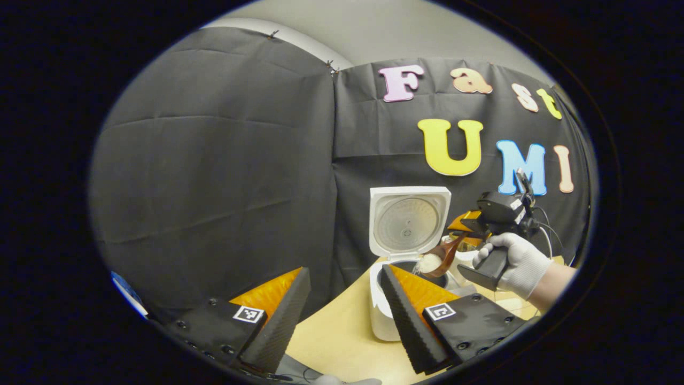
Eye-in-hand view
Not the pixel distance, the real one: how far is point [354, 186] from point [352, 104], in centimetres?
~62 cm
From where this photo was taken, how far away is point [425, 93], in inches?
~29 in
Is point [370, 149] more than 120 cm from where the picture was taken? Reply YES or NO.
NO
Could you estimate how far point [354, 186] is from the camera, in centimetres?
~102 cm
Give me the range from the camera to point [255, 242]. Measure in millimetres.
~626 mm
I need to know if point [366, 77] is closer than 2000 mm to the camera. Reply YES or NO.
YES
